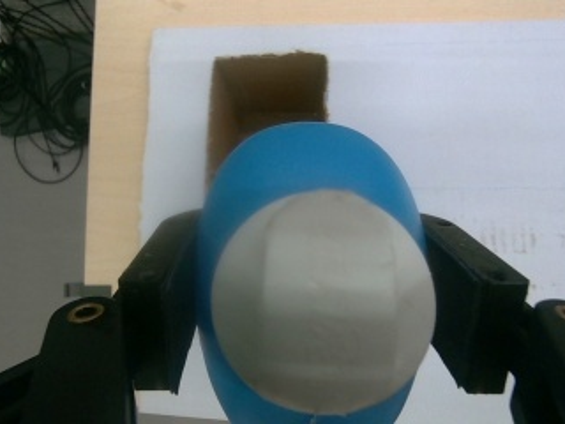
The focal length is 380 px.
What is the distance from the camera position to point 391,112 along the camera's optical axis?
1.636 feet

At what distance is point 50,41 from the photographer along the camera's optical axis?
1195 millimetres

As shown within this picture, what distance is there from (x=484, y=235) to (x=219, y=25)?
1.445 feet

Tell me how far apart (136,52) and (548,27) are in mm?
537

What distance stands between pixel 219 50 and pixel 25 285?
1124 mm

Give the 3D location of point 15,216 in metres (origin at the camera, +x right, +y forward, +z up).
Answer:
(-0.884, 1.222, -0.014)

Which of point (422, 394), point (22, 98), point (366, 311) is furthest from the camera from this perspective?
point (22, 98)

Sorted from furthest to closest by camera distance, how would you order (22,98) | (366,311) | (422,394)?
(22,98)
(422,394)
(366,311)

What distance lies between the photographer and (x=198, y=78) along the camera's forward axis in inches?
20.15

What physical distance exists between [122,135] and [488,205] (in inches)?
19.13

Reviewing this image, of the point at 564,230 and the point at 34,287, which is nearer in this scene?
the point at 564,230

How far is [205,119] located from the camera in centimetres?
50.7

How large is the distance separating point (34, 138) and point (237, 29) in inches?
41.07

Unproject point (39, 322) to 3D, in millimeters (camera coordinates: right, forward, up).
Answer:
(-787, 1201, -357)

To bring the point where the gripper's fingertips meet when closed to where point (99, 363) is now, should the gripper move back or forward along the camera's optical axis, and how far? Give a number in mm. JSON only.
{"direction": "back", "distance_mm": 59}

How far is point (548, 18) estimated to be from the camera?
495 millimetres

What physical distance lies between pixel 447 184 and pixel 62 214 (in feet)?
3.85

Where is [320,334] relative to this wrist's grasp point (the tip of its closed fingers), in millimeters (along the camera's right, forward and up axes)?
(1, -53, -12)

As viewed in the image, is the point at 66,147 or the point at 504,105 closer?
the point at 504,105

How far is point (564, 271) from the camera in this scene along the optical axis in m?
0.48

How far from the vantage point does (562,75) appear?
1.606ft

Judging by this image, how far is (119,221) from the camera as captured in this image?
0.51 meters

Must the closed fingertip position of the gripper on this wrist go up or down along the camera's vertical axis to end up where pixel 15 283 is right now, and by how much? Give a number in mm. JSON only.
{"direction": "down", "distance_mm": 227}

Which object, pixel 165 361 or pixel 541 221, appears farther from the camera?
pixel 541 221

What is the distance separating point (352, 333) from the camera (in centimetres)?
6.1

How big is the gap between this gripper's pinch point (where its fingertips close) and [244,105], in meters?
0.37

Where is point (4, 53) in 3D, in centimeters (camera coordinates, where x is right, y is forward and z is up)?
(-90.5, 119.9, 51.4)
